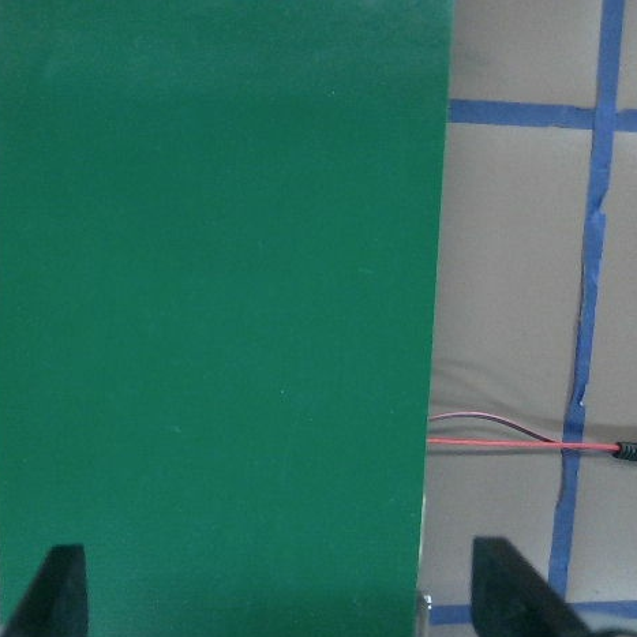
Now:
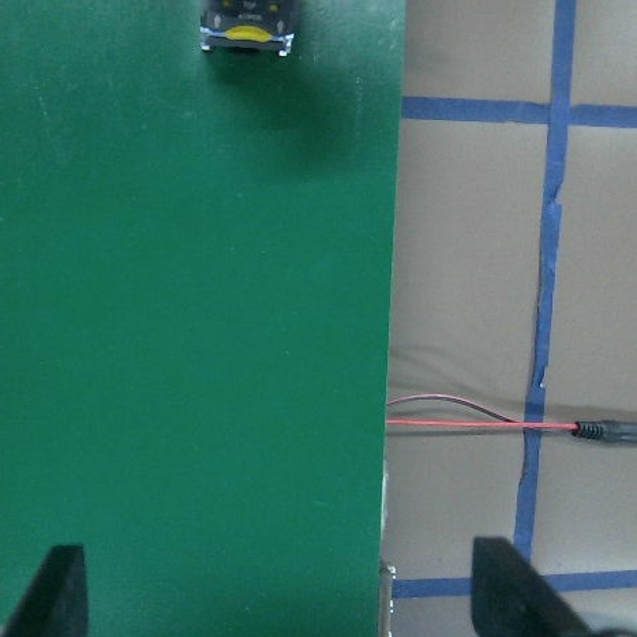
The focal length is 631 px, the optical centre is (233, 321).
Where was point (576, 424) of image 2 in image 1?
[617, 445]
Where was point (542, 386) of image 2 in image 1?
[581, 405]
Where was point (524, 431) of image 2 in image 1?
[562, 452]
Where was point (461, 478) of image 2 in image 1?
[496, 500]
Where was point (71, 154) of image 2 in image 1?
[97, 152]
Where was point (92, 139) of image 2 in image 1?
[119, 136]
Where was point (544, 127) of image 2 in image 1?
[589, 133]
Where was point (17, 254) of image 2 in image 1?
[37, 257]
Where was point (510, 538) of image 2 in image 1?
[545, 561]
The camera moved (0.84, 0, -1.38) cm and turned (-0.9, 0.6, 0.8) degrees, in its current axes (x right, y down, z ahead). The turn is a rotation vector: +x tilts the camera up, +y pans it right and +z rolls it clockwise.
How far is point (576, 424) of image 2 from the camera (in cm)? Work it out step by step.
Same point in image 1: (617, 445)
Lens distortion: small
Corrected for the turn = (617, 445) rotated by (0.9, -0.6, -0.8) degrees = (609, 429)
Parallax in x = 609 - 576 = 33 px
Pixels from centre = 609 - 233 = 376 px
Depth = (focal length * move right - pixels from centre * move ahead) / parallax = (631 * 0.84 - 376 * (-1.38)) / 33 = (530.04 - (-518.88)) / 33 = 1048.92 / 33 = 31.8 cm
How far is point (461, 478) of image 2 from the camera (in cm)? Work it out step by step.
Same point in image 1: (496, 500)
Lens distortion: small
Corrected for the turn = (496, 500) rotated by (0.9, -0.6, -0.8) degrees = (490, 485)
Parallax in x = 490 - 461 = 29 px
Pixels from centre = 490 - 233 = 257 px
Depth = (focal length * move right - pixels from centre * move ahead) / parallax = (631 * 0.84 - 257 * (-1.38)) / 29 = (530.04 - (-354.66)) / 29 = 884.7 / 29 = 30.5 cm
